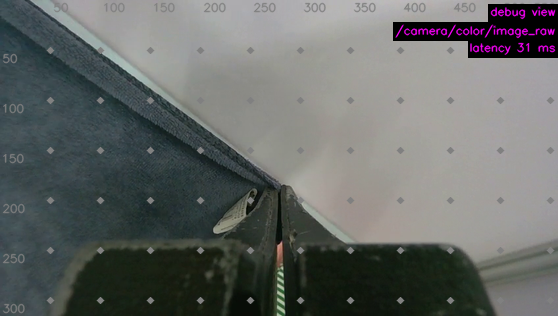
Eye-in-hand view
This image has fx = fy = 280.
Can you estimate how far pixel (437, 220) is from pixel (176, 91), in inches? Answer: 23.9 inches
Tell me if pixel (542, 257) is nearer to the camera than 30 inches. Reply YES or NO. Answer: YES
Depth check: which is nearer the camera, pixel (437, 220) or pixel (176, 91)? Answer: pixel (437, 220)
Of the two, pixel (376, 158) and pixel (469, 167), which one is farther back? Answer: pixel (376, 158)
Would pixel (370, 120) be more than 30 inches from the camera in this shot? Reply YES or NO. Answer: NO
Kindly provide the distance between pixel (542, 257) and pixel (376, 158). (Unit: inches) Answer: 11.5 inches
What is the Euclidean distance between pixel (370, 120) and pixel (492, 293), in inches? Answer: 14.6 inches
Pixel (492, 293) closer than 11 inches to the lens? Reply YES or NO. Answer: NO
